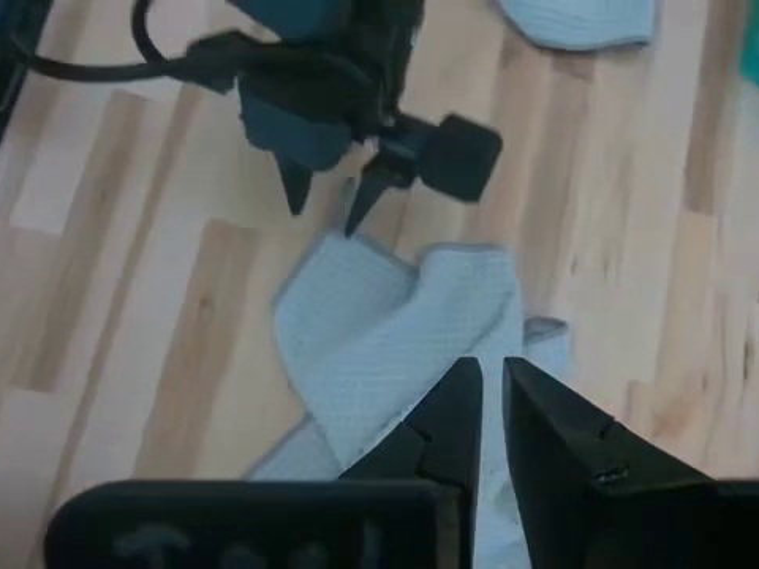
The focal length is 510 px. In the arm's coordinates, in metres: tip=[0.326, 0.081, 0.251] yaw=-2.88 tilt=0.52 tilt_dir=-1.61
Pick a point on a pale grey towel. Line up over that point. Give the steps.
Pale grey towel: at (394, 356)
Going straight down, the gripper lands at: (396, 359)
Error right in the picture ≈ -0.002 m
Error up in the picture ≈ 0.003 m
Picture right, in the arm's axes = (cos(yaw), sin(yaw)) = (cos(-2.88), sin(-2.88)) = (-0.966, -0.259)
Picture up, in the arm's axes = (-sin(yaw), cos(yaw)) = (0.259, -0.966)
Move = error right * picture right + error up * picture up = -0.002 * (-0.966, -0.259) + 0.003 * (0.259, -0.966) = (0.003, -0.002) m
New position = tip + move = (0.326, 0.081) + (0.003, -0.002) = (0.329, 0.079) m
Length of the move = sqrt(0.003^2 + (-0.002)^2) = 0.004 m
Lined up already (within 0.02 m)? 0.004 < 0.02, so yes
